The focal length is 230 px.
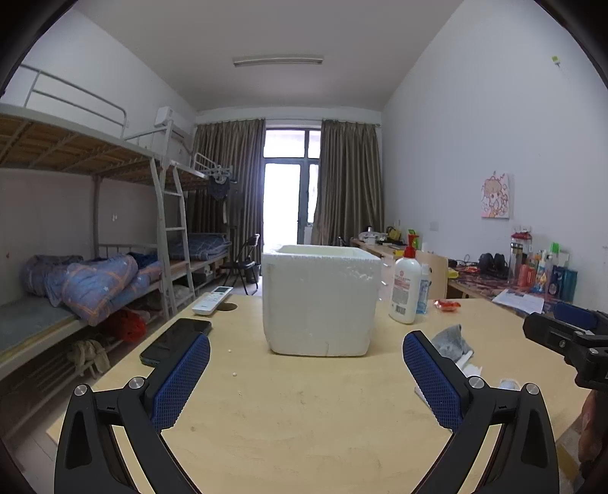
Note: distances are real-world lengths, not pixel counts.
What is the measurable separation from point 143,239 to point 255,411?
3.226 metres

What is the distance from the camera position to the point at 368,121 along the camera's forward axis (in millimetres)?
3441

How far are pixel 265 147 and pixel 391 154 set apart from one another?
210.5 centimetres

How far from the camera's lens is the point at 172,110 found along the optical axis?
2.405m

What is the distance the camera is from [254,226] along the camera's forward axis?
371.4cm

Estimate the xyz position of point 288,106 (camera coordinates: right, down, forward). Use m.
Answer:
(-0.296, -2.795, 3.440)

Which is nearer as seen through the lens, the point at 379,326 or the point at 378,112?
the point at 379,326

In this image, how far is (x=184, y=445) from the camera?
0.154 metres

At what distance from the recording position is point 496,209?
44.90 inches

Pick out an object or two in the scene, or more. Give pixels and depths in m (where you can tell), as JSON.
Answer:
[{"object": "foam box", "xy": [322, 300], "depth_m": 0.334}, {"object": "sock", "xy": [450, 342]}]

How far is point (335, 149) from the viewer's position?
3494 millimetres

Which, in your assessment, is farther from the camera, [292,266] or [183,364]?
[292,266]

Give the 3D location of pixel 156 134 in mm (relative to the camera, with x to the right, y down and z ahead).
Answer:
(-2097, -1831, 2423)

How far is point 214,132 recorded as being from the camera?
344.1cm

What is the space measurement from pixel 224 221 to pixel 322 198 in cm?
156.9

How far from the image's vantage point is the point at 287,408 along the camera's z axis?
235mm

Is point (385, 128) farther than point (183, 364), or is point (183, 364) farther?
point (385, 128)

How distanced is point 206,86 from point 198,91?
8.25 inches
